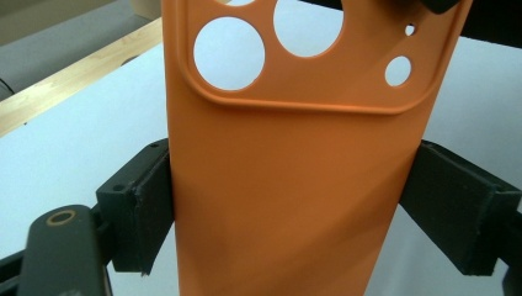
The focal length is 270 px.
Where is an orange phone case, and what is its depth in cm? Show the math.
Location: (294, 148)
Endpoints: (170, 148), (416, 148)
Span in pixels = 416 − 170 = 246 px
Actual span ≈ 7.1 cm
Distance from the camera = focal length × actual span ÷ span in pixels = 270 × 7.1 ÷ 246 = 7.8 cm
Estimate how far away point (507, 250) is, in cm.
6.2
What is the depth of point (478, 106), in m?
0.263
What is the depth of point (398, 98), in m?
0.071
